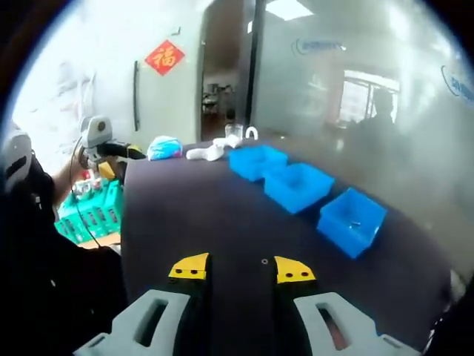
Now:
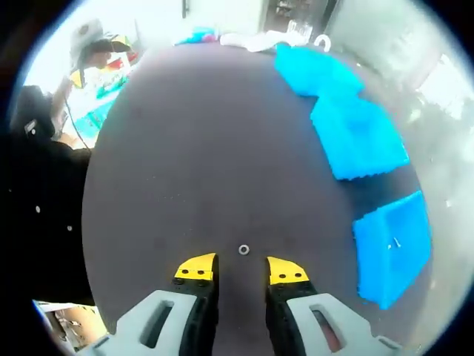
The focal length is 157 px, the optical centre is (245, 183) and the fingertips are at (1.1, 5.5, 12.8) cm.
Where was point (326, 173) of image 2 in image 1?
[286, 215]
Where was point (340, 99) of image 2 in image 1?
[277, 171]
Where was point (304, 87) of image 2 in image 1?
[253, 175]
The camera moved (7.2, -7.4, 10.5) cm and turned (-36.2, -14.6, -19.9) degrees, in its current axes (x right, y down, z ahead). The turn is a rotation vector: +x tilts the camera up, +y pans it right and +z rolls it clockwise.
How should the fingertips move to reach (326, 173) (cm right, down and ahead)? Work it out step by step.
Same point in image 1: (286, 215)
Lens distortion: too large to triangulate
Depth ≈ 17.7 cm
Right of the camera ≈ 10.1 cm
Down from the camera ≈ -1.1 cm
Offset = (right, down, depth) − fingertips = (10.1, -1.1, 17.7) − (1.1, 5.5, 12.8) = (9.0, -6.6, 4.9) cm
Between the fingers? no
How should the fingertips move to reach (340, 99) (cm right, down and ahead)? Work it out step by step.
Same point in image 1: (277, 171)
Lens distortion: too large to triangulate
Depth ≈ 17.3 cm
Right of the camera ≈ 13.7 cm
Down from the camera ≈ -12.2 cm
Offset = (right, down, depth) − fingertips = (13.7, -12.2, 17.3) − (1.1, 5.5, 12.8) = (12.6, -17.7, 4.5) cm
Between the fingers? no
